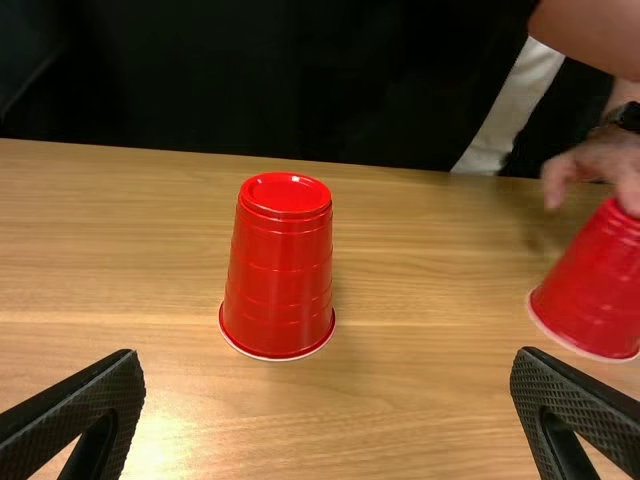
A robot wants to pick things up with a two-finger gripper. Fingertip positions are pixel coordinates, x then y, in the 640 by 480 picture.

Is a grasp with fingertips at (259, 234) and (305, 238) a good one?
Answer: No

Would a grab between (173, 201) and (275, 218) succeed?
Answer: No

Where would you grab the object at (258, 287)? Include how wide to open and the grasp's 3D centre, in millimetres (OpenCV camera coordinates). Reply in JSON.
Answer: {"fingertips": [[216, 230], [347, 241]], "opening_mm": 87, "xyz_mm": [-27, -1, 262]}

